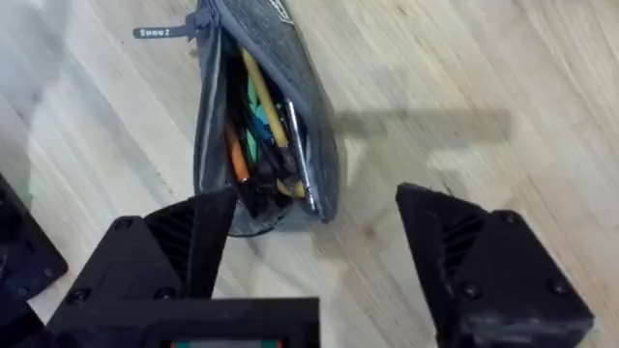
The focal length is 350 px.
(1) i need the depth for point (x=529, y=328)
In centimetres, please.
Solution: 9.7 cm or so.
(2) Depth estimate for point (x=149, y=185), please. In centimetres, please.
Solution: Estimated at 36.6 cm.
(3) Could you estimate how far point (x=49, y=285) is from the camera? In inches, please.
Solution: Point (x=49, y=285) sits about 15.1 in away.
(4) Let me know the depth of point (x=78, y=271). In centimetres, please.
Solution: Point (x=78, y=271) sits about 38.7 cm away.
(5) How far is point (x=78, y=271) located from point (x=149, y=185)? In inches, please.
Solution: Approximately 5.2 in.
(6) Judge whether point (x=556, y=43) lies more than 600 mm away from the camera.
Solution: Nope
